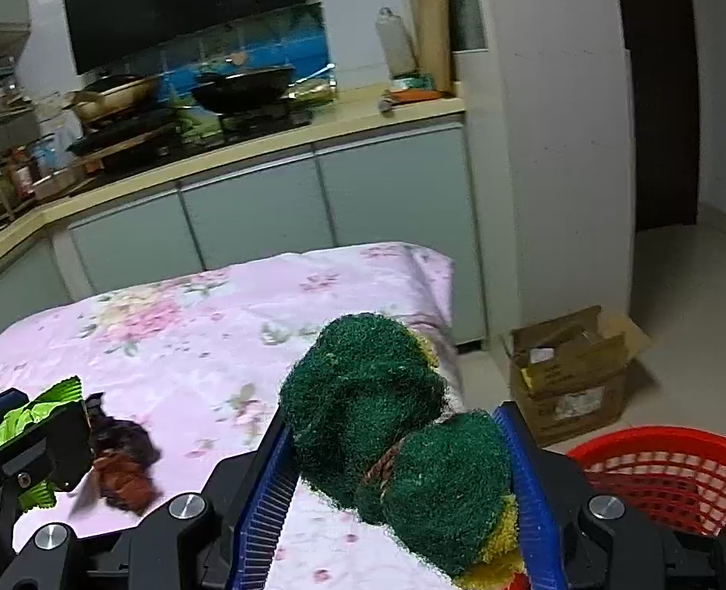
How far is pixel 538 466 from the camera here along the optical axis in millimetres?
86

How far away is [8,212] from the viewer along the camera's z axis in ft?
3.809

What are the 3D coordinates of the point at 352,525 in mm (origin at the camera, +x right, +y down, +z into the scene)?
(-7, 129, 246)

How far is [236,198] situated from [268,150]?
0.146 meters

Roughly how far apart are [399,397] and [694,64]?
2.385 metres

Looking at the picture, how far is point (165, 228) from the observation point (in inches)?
46.41

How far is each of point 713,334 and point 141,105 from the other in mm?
1942

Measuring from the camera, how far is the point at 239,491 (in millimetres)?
81

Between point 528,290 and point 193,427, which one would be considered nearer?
point 193,427

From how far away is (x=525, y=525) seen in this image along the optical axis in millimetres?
82

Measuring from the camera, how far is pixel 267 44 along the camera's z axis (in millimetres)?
1483

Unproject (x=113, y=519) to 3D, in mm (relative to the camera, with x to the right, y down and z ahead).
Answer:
(-181, 158, 281)

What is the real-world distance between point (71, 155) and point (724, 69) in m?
2.664

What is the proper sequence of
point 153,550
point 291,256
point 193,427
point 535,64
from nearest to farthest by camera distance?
point 153,550 → point 193,427 → point 291,256 → point 535,64

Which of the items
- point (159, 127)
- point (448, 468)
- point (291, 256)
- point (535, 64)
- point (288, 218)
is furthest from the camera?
point (159, 127)

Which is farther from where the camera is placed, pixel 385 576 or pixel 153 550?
pixel 385 576

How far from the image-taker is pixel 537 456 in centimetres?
8.9

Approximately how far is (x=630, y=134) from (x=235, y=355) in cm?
95.0

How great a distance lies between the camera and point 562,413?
1033 millimetres

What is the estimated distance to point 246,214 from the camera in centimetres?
118.9

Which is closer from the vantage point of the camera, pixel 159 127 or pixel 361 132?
pixel 361 132

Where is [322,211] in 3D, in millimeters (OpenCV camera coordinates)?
(-103, -213, 1206)

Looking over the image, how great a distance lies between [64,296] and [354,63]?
3.971 feet
